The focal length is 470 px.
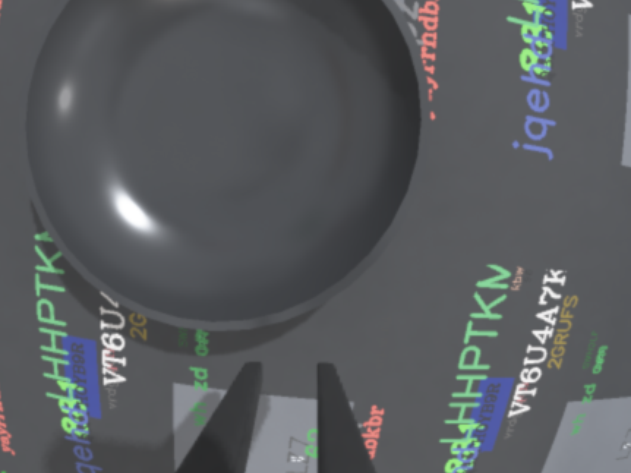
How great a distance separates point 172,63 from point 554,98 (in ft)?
0.449

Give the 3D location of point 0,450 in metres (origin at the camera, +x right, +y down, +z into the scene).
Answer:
(-0.152, 0.106, 0.174)

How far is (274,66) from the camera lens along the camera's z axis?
0.143 m

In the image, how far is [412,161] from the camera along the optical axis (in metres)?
0.129

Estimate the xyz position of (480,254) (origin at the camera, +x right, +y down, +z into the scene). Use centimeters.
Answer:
(6.0, 0.7, 16.2)

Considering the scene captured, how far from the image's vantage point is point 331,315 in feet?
0.539

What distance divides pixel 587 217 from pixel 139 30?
0.177m

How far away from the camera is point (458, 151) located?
15.5 cm

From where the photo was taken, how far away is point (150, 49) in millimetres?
140

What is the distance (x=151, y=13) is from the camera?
134 millimetres

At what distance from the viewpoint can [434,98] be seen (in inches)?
5.94

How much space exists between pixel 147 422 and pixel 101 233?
8.3cm

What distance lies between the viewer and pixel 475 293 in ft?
0.540
